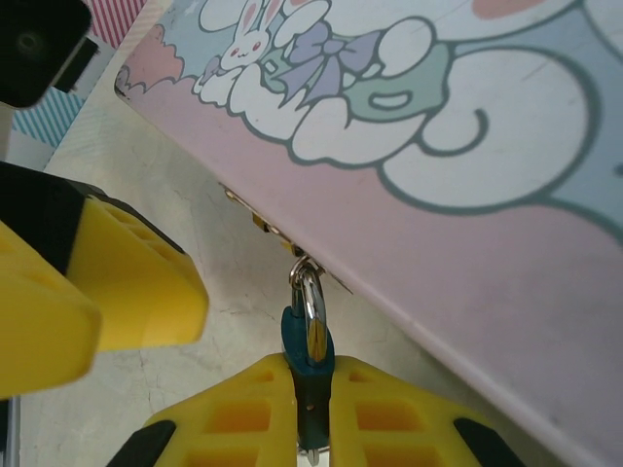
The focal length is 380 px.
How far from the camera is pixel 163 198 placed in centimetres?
27.3

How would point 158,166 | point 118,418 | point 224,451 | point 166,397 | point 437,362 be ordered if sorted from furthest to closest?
point 158,166 → point 118,418 → point 166,397 → point 437,362 → point 224,451

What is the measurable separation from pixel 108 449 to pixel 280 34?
0.235m

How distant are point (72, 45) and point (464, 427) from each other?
0.524 ft

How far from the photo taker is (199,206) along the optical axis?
239 millimetres

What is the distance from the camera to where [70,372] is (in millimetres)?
72

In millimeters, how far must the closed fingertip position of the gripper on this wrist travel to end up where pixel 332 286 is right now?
65

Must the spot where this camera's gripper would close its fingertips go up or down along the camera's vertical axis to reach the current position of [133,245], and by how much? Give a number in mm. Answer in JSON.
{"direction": "up", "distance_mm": 31}

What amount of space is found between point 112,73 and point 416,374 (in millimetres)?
505

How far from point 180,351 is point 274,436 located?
0.159 m

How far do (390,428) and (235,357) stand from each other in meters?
0.118

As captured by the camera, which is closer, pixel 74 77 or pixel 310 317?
pixel 310 317

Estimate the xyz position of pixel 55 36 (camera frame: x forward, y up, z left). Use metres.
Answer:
(0.125, 0.066, 0.083)

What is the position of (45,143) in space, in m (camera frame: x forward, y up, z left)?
(0.565, 0.136, 0.390)

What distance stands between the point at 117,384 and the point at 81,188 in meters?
0.146

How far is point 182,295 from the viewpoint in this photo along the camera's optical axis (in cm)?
12.1

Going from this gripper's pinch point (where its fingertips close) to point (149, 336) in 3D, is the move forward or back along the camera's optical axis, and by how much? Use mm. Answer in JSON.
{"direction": "forward", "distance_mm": 30}

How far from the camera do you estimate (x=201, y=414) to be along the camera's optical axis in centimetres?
6.7

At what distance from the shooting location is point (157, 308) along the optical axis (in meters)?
0.123

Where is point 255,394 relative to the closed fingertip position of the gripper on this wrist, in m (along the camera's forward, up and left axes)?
(-0.019, 0.004, 0.011)

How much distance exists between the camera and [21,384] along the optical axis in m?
0.068

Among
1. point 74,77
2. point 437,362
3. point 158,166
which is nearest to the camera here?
point 437,362

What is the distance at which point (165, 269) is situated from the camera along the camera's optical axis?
0.123 metres

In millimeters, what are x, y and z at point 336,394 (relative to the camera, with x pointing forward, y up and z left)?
(73, -30, -6)

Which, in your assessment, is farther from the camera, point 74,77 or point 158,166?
point 158,166

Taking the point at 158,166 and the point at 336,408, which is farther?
the point at 158,166

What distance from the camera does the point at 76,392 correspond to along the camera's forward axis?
26.0cm
